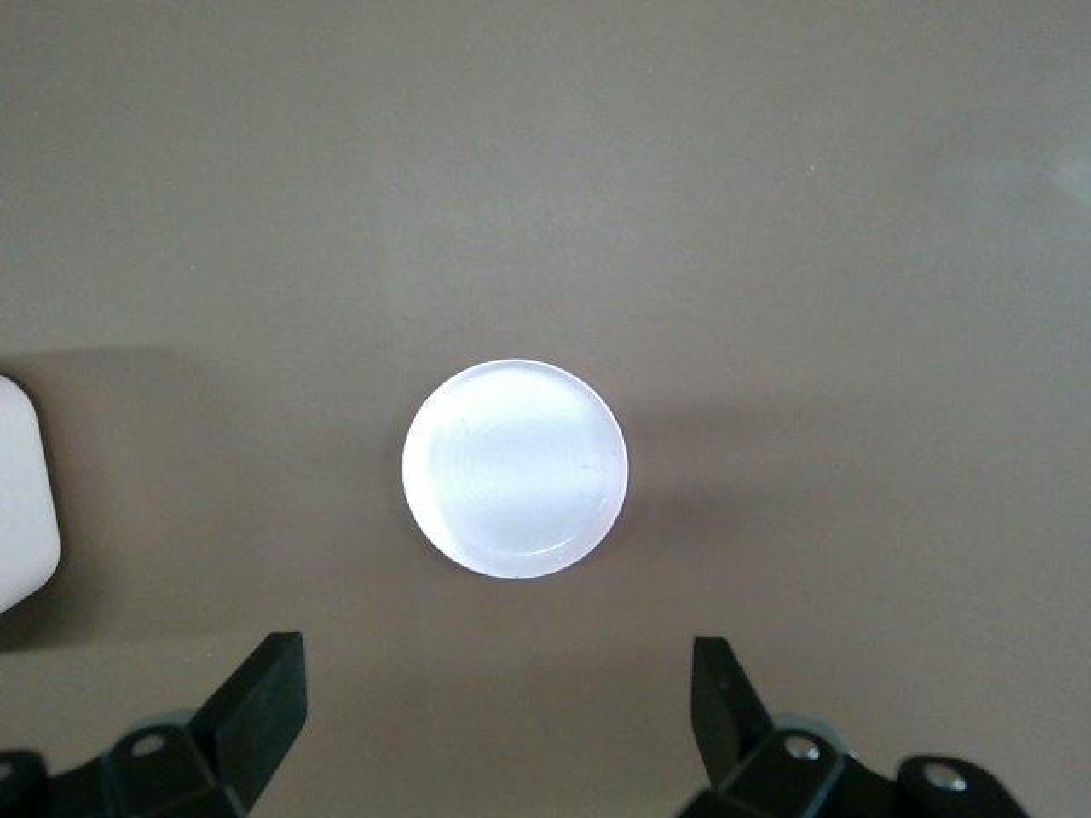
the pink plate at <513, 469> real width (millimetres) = 186
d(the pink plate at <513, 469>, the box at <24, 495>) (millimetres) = 388
